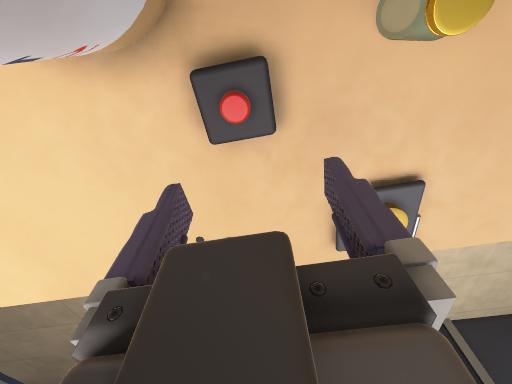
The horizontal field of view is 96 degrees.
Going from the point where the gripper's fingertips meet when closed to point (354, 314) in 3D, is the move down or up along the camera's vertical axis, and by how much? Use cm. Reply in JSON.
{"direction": "down", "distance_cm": 3.3}

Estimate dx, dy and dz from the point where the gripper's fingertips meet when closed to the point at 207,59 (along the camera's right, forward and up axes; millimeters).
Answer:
(-57, 122, 158)

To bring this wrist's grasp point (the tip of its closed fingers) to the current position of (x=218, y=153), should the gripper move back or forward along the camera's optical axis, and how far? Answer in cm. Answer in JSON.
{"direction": "forward", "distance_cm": 19.1}

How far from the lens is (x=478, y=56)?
284 mm

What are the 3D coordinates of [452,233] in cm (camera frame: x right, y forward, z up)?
(38.9, 45.6, -8.2)

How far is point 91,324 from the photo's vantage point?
2.69 inches

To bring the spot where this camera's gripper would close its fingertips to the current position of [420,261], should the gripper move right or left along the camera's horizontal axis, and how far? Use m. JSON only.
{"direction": "right", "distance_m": 0.055}

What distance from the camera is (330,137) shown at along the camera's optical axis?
0.339 metres

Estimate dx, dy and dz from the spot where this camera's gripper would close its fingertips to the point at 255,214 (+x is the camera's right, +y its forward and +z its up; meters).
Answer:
(0.001, 0.260, -0.043)

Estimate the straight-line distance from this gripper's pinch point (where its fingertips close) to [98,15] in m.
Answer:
0.160

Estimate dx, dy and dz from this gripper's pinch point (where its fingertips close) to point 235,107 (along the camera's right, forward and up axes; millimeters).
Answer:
(-22, 109, 95)

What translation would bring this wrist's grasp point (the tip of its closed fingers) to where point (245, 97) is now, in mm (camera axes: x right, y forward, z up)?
(-11, 107, 106)

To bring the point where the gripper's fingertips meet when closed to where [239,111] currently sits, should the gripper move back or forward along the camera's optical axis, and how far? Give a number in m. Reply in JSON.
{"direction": "forward", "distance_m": 0.112}

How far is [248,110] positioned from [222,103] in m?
0.031

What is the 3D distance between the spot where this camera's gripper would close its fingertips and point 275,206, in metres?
0.255

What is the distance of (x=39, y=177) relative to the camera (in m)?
0.366

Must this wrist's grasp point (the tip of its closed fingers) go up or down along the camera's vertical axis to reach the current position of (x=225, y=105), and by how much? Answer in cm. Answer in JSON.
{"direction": "up", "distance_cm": 9.7}

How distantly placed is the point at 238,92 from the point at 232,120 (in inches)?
1.25

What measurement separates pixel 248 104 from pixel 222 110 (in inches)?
1.22

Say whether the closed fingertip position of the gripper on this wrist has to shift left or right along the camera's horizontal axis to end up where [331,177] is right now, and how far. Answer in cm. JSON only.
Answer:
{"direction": "right", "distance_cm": 4.5}
